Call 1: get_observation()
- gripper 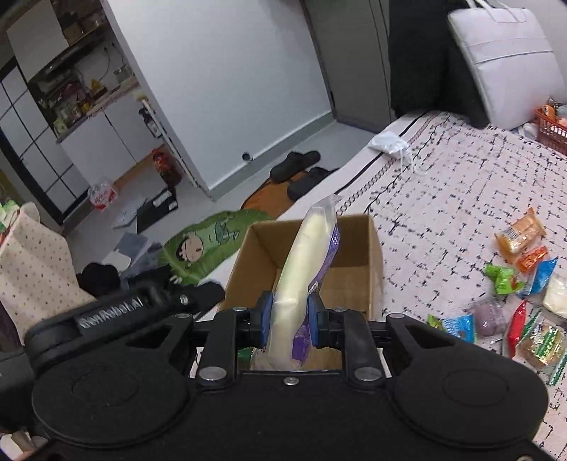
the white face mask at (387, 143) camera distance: 44.0 cm
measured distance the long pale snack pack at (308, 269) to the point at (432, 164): 39.8 cm
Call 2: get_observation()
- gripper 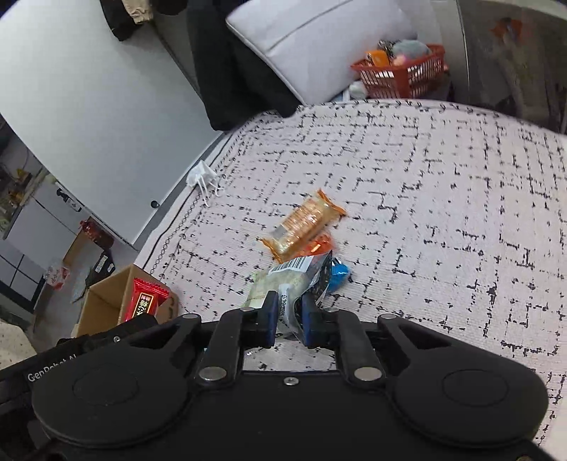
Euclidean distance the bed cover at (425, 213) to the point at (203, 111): 154.8 cm
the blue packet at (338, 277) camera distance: 25.5 cm
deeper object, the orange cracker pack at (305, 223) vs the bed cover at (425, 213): the orange cracker pack
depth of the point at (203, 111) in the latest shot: 144.8 cm
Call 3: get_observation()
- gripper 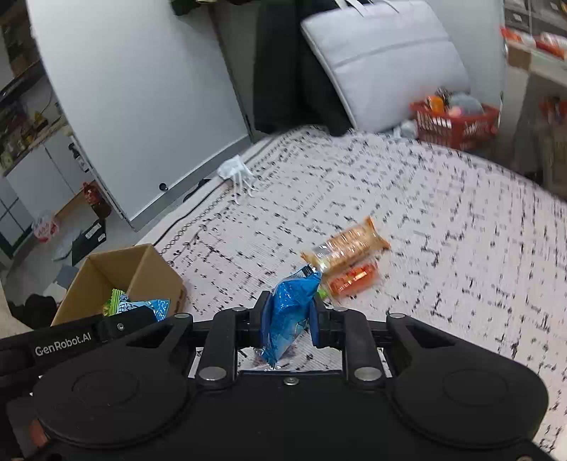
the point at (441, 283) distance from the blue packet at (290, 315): 20.6 cm
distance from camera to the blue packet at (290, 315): 12.8 cm
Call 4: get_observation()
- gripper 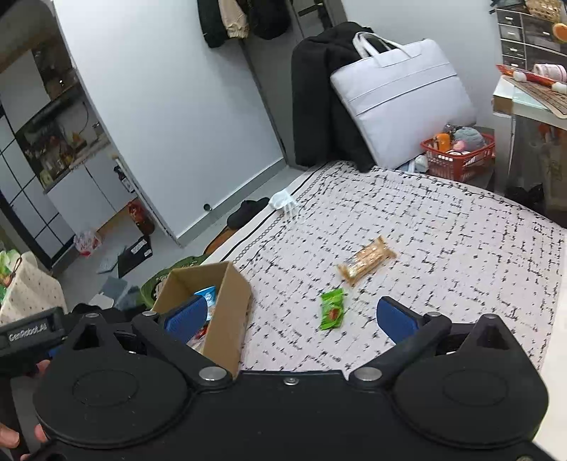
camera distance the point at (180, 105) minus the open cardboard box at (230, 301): 82.4 cm
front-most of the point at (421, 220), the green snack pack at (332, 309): the green snack pack at (332, 309)
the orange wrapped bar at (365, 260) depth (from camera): 42.7 cm
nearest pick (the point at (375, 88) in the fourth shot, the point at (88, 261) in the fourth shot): the point at (375, 88) in the fourth shot
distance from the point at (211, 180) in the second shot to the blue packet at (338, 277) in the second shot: 34.5 cm
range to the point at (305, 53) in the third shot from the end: 43.2 cm
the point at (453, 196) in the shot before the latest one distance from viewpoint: 33.4 cm
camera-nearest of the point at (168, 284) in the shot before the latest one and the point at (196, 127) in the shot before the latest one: the point at (168, 284) in the shot before the latest one
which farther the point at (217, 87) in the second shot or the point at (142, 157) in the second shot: the point at (142, 157) in the second shot
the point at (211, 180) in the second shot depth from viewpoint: 49.4 cm
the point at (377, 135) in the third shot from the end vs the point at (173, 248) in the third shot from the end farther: the point at (173, 248) in the third shot from the end
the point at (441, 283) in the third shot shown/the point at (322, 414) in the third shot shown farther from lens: the point at (441, 283) in the third shot shown
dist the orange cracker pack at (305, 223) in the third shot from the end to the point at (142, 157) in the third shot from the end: 129.6 cm
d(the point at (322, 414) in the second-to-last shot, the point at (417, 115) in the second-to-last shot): 53.7 cm
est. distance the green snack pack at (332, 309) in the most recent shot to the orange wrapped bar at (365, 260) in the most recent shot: 10.2 cm
